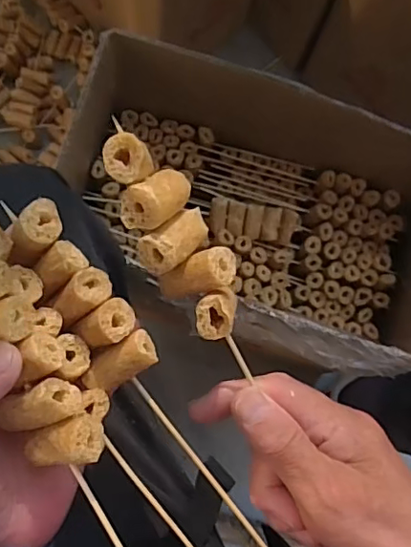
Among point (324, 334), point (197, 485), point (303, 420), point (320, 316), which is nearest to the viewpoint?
point (303, 420)

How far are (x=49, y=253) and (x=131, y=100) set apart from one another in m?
0.43

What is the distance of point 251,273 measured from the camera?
58.7 centimetres

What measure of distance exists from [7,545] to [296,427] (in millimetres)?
143

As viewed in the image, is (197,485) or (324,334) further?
(324,334)

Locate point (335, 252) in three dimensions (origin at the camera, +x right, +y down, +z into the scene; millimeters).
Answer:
(139, -22, 615)

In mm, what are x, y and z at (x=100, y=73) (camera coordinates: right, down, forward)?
(-95, -180, 525)

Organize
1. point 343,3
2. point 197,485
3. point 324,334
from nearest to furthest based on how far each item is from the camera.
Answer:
point 197,485
point 324,334
point 343,3

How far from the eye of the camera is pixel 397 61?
0.72 m

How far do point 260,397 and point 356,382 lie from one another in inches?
18.20

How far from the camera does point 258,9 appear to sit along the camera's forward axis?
0.85 meters

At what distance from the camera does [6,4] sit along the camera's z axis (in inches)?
32.92

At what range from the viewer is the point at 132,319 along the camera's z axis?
0.25 metres

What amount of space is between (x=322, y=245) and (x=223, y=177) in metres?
0.13

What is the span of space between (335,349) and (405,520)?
25.5cm

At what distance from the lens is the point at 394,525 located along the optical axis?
0.24 m

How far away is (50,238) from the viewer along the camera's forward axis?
245mm

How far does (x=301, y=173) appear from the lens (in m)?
0.65

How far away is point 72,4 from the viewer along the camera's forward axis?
863mm

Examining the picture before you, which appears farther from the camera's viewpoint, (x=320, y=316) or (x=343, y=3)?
(x=343, y=3)

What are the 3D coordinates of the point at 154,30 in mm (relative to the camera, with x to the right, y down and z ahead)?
(-63, -297, 721)

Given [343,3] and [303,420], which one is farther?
[343,3]

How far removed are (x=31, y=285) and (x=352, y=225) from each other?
449 mm
